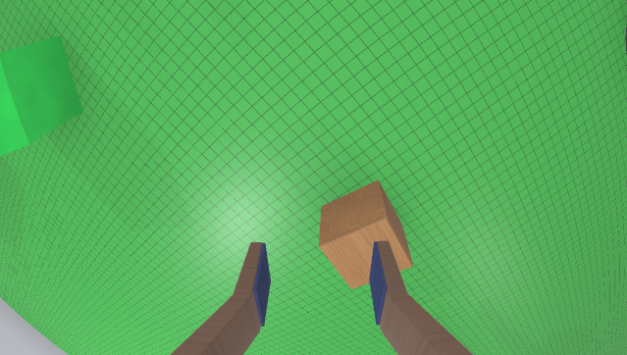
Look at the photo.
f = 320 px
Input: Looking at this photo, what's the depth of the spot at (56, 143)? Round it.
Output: 21 centimetres.
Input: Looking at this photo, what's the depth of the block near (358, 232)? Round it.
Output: 18 centimetres.
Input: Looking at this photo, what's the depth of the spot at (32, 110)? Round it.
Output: 15 centimetres.
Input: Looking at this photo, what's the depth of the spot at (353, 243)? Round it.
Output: 18 centimetres.
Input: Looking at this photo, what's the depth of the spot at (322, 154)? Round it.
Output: 21 centimetres.
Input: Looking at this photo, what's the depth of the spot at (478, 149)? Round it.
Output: 20 centimetres.
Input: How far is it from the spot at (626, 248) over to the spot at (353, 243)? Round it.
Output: 33 centimetres.
